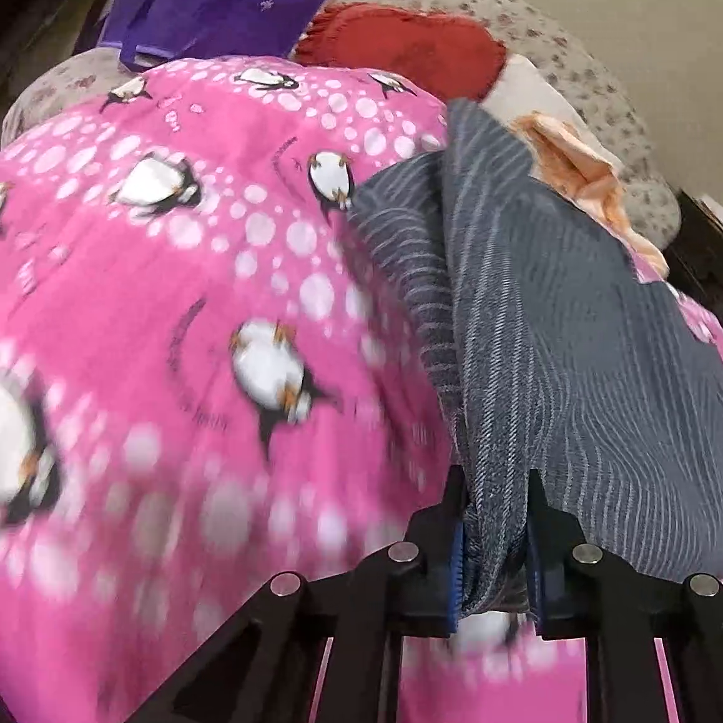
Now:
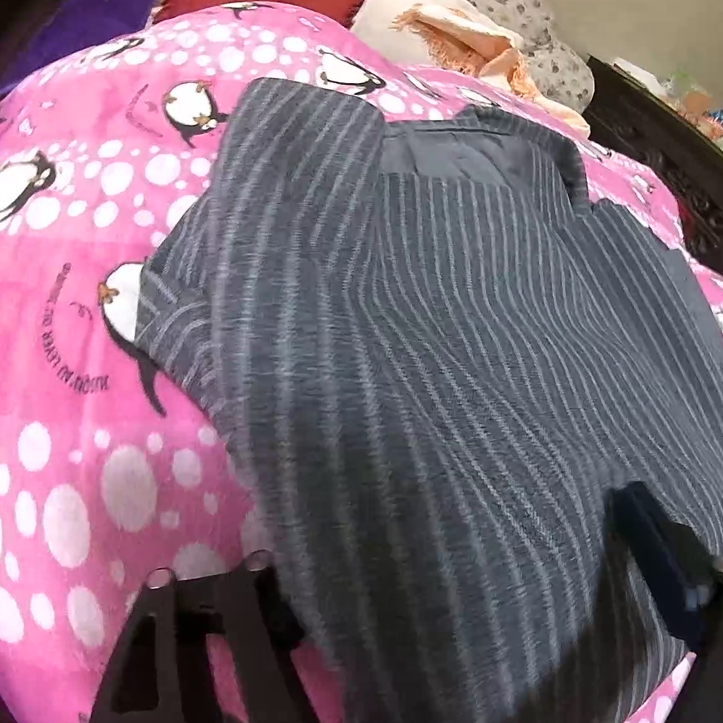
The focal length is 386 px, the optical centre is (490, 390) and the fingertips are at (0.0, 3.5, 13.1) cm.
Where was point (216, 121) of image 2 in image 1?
[351, 202]
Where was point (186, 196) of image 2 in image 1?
[320, 274]
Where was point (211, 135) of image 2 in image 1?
[345, 217]
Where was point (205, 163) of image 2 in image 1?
[338, 246]
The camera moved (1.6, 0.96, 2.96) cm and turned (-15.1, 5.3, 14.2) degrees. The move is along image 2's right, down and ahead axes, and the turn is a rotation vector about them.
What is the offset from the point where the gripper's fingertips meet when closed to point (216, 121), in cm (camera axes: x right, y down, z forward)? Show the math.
Match in image 1: (351, 202)
Lens distortion: too large to triangulate
Estimated depth ≈ 12.9 cm
Right of the camera ≈ -14.9 cm
Down from the camera ≈ -14.6 cm
Offset = (right, down, depth) − fingertips = (-14.9, -14.6, 12.9) − (0.0, 3.5, 13.1) = (-14.9, -18.1, -0.2) cm
Would the fingertips close on that exact spot? no
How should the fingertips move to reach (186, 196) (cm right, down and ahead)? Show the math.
Match in image 1: (320, 274)
Lens distortion: too large to triangulate
Estimated depth ≈ 11.1 cm
Right of the camera ≈ -13.1 cm
Down from the camera ≈ -8.3 cm
Offset = (right, down, depth) − fingertips = (-13.1, -8.3, 11.1) − (0.0, 3.5, 13.1) = (-13.1, -11.8, -2.0) cm
Would the fingertips close on that exact spot? no
